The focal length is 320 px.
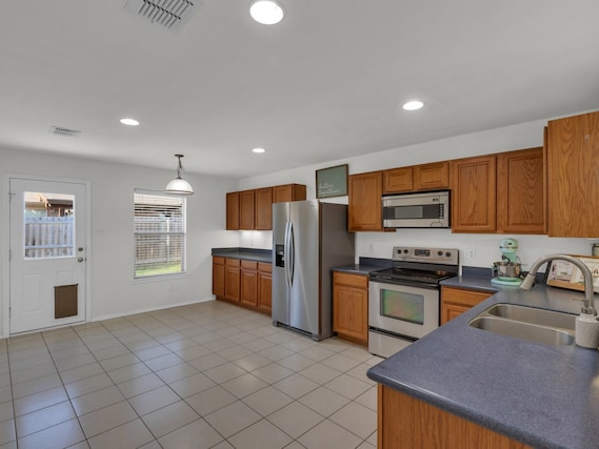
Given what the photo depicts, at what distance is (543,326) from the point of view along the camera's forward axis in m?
1.68

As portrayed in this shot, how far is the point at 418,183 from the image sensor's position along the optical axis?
3509mm

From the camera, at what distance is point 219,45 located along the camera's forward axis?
1.72 m

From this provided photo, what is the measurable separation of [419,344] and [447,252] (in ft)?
7.78

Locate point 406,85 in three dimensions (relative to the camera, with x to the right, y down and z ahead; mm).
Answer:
(741, -959, 2241)

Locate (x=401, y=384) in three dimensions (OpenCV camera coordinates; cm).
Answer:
(33, 52, 106)

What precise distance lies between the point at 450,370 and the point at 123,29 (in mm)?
2072

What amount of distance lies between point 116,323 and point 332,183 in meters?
3.65

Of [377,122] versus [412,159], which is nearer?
[377,122]

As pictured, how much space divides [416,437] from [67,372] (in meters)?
3.32

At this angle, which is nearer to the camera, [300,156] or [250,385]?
[250,385]

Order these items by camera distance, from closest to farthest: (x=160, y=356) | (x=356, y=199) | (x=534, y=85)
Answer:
(x=534, y=85), (x=160, y=356), (x=356, y=199)

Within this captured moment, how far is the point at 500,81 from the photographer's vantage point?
7.14 feet

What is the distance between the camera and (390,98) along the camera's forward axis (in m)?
2.46

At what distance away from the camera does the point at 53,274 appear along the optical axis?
4.29m

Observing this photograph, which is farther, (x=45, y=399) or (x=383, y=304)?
(x=383, y=304)

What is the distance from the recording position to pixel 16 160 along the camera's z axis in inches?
158

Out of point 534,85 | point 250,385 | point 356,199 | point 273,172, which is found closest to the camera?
point 534,85

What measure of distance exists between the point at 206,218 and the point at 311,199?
2.13m

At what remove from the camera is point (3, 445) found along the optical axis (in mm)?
2044

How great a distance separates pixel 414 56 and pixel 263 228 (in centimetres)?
393

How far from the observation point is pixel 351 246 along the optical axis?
433cm

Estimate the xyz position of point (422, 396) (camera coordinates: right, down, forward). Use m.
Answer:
(0.38, 0.53, 1.00)
